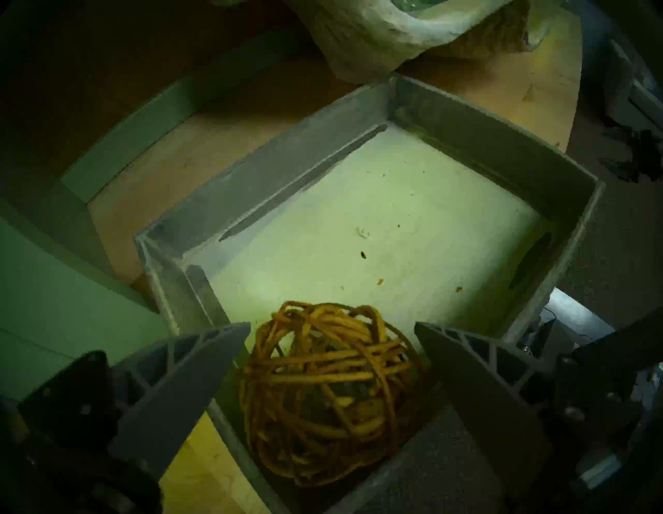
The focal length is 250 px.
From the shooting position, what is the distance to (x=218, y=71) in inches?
13.00

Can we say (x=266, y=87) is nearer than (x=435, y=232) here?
No

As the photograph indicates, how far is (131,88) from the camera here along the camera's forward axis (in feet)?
0.877

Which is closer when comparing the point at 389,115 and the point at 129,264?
the point at 129,264

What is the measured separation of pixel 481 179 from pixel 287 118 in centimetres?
22.7

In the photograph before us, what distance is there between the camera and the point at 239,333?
10.1cm

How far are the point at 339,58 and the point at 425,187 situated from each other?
0.187 m

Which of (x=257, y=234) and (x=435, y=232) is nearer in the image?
(x=435, y=232)

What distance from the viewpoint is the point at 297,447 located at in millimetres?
104

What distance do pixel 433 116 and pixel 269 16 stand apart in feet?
1.122

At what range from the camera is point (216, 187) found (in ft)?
0.631

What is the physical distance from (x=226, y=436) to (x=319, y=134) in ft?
0.751

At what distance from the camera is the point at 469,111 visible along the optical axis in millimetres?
187

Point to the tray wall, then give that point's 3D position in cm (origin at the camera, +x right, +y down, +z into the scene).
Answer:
(250, 462), at (-3.3, 8.6, 9.3)

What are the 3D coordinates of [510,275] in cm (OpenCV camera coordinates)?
(12.4, 1.2, 16.2)

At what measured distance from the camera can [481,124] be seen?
7.31 inches

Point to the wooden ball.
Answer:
(328, 391)

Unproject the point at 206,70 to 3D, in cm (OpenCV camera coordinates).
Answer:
(-18.0, -27.2, 31.7)

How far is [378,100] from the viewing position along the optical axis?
0.769 ft
